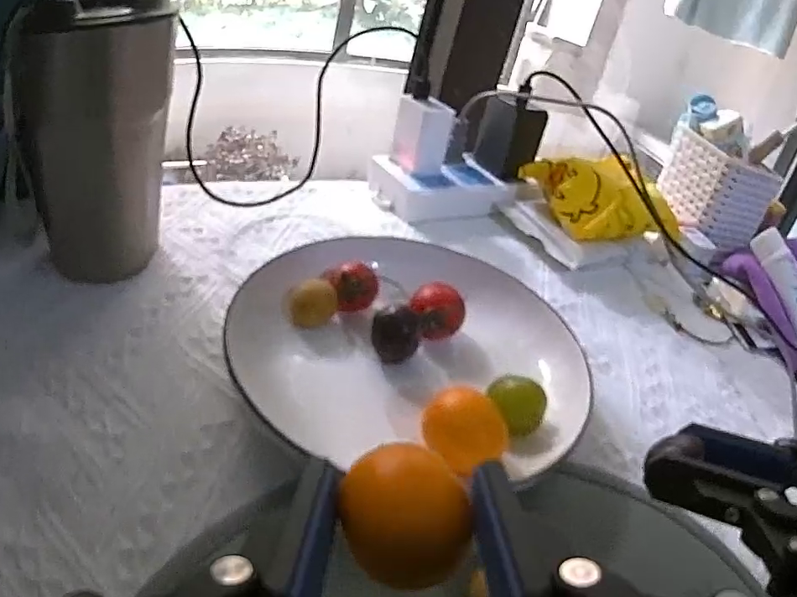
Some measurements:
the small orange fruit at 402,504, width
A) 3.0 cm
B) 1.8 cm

A) 3.0 cm

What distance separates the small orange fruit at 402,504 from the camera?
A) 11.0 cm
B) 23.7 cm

A) 11.0 cm

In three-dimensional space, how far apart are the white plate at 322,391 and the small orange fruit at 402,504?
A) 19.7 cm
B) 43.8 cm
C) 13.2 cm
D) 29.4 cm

C) 13.2 cm

